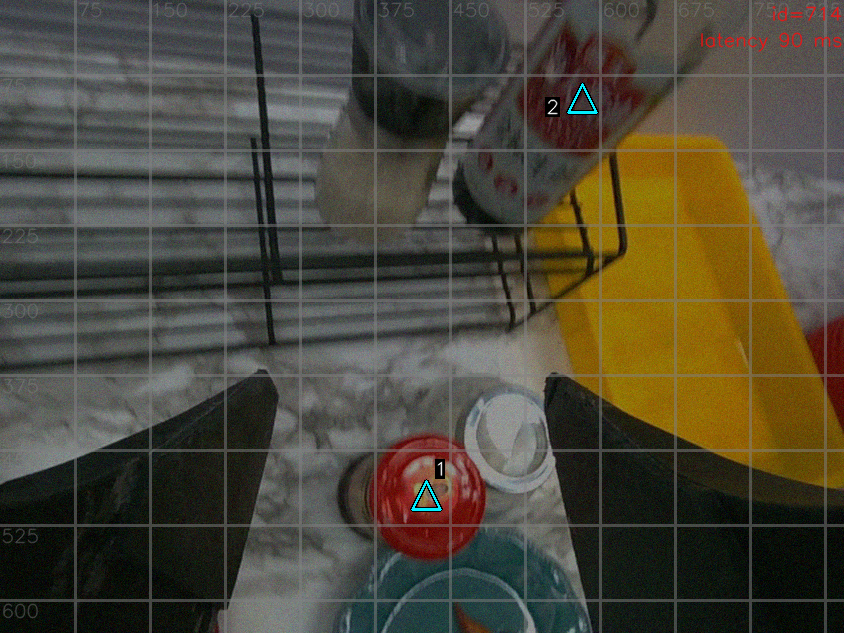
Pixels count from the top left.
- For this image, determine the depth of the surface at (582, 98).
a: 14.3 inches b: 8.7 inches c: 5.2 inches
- b
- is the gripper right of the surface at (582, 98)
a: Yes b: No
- b
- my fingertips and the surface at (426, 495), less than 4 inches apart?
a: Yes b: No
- b
